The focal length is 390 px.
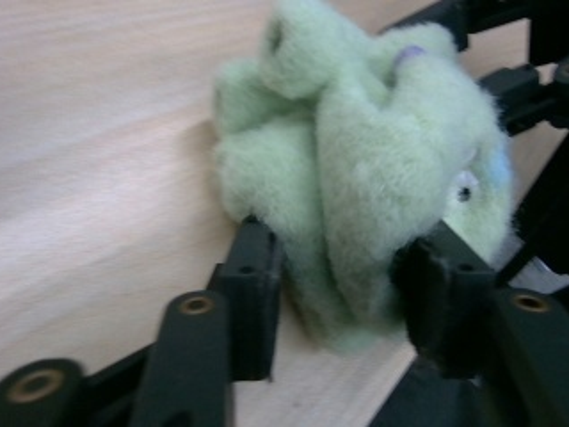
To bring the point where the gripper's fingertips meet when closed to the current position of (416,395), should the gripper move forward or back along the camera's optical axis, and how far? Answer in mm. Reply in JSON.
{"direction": "forward", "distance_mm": 110}

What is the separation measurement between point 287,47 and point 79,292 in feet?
0.239

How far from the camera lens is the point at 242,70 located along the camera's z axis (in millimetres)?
95

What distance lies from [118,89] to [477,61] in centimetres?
21.7

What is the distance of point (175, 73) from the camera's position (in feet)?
0.400

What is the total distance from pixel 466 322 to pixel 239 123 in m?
0.069

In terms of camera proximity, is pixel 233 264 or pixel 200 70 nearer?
pixel 233 264

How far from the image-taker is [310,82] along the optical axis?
3.58 inches

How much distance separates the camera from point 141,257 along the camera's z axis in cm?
9.9

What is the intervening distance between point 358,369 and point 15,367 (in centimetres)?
8.8

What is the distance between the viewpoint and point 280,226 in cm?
8.8

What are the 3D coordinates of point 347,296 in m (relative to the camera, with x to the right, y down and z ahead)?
(0.014, 0.019, 0.086)

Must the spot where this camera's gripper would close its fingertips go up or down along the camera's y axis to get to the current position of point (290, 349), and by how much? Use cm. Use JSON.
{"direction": "down", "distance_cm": 3.1}

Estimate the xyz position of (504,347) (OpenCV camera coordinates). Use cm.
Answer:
(3.4, 2.1, 5.8)

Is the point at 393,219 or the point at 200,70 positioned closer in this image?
the point at 393,219

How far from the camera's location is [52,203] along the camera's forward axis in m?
0.093

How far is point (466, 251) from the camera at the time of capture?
2.81 inches

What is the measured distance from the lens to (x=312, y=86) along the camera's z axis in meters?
0.091

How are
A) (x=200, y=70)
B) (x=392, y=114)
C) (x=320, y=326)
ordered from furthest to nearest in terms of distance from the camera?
(x=200, y=70) > (x=320, y=326) > (x=392, y=114)

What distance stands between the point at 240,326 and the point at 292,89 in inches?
2.18

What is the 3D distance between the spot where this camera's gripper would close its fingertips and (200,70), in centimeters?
7.1

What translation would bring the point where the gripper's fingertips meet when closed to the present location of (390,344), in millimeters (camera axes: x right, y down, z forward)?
(19, 36, 15)

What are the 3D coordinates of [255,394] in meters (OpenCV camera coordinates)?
(-0.008, 0.047, 0.101)

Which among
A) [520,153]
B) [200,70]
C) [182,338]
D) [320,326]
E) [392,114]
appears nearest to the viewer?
[182,338]

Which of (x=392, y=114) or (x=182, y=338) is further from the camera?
(x=392, y=114)

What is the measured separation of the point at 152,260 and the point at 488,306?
77 mm

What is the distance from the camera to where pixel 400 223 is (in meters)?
0.077
